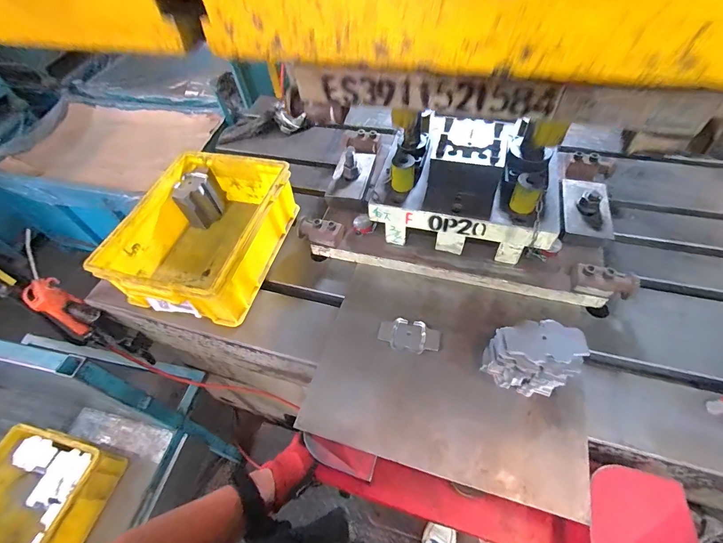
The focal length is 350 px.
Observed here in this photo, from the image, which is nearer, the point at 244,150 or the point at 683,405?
the point at 683,405

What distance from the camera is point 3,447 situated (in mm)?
1049

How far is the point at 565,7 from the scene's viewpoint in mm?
188

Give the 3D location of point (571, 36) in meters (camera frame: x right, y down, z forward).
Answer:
(0.117, -0.131, 0.196)

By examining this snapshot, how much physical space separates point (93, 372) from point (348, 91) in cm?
110.6

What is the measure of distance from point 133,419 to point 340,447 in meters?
0.997

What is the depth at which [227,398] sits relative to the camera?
5.116 feet

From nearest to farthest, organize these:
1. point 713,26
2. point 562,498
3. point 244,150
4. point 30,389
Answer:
point 713,26, point 562,498, point 244,150, point 30,389

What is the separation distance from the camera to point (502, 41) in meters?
0.207

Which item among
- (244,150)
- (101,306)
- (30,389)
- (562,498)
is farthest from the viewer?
(30,389)

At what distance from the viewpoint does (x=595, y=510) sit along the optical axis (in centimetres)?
47.4

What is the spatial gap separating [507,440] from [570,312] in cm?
25.6

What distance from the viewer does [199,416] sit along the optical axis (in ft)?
5.656

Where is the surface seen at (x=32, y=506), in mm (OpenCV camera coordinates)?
(-1000, 713, 1068)

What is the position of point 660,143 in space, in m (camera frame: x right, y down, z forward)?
(0.370, -0.157, 0.435)

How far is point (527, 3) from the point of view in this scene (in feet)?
0.626

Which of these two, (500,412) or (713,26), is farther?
(500,412)

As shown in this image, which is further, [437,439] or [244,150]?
[244,150]

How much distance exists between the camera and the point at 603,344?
0.611 meters

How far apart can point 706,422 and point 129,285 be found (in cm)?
95.1

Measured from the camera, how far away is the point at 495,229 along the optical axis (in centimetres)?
61.0

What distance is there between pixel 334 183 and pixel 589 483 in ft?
2.221

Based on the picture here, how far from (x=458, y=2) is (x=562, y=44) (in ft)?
0.209
